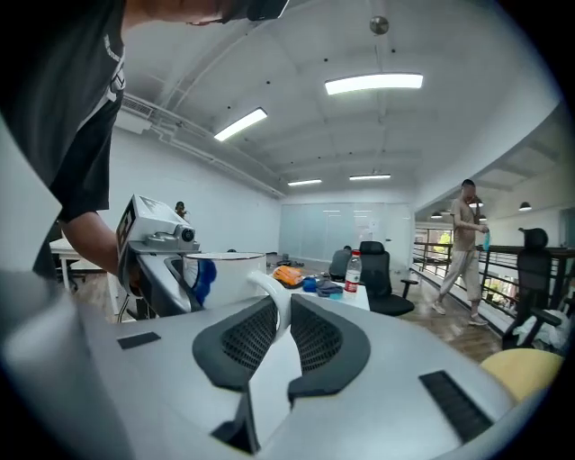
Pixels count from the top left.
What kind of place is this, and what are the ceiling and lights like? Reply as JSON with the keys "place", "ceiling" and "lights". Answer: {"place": "indoor office or workshop", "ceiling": "white", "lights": "long bright strips"}
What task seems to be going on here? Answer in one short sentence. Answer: Someone seems to be using a hand-held gripper to handle a white object with a blue patch.
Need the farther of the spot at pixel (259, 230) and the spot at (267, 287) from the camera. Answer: The spot at pixel (259, 230) is deeper.
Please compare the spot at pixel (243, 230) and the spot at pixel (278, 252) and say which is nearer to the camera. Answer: The spot at pixel (243, 230) sits closer.
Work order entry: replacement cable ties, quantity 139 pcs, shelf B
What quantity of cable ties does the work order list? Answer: 139 pcs
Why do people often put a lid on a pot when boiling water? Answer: A lid keeps the heat in, so the water boils sooner.
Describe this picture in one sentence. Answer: A wide fisheye view past a gripper's dark jaws shows a person's arm close by, a cluttered table, black office chairs and another person walking near a railing.
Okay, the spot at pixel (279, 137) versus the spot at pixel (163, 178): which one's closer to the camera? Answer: The spot at pixel (163, 178), by the look of it.
